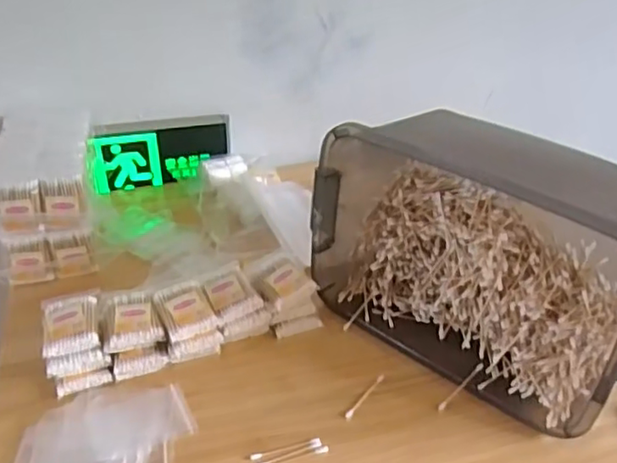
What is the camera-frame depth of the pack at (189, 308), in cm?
70.9
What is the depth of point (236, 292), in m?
0.724
